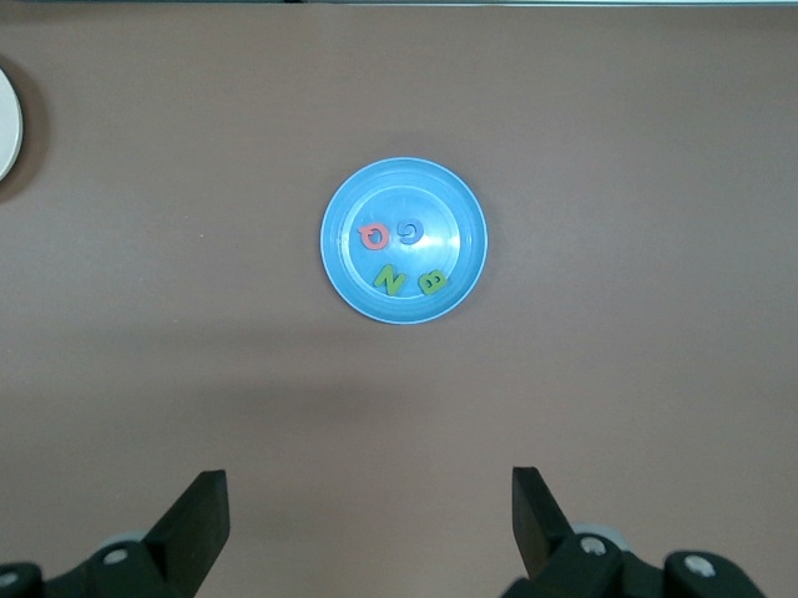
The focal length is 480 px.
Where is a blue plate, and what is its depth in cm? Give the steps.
Pixel: (403, 227)
Edges: (403, 157), (403, 323)
Size in the image = 323 − 157 = 166 px
Actual size ≈ 19.8 cm
Depth = focal length × actual size ÷ size in the image = 480 × 19.8 ÷ 166 = 57.3 cm
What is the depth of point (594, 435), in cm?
60.4
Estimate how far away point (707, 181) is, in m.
0.588
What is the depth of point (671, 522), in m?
0.607
